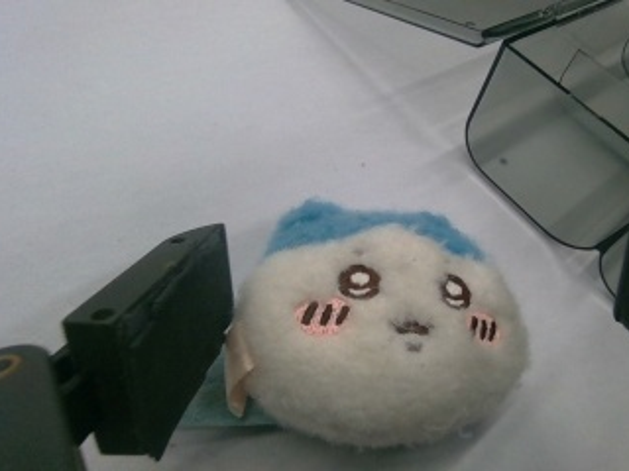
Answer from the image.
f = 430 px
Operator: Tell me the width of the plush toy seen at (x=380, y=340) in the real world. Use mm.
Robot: About 63 millimetres
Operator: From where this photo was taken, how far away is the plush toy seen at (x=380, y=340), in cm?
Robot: About 8.0 centimetres
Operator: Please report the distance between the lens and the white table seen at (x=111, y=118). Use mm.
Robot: About 134 millimetres
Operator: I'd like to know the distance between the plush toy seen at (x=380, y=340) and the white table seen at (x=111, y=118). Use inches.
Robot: About 4.5 inches
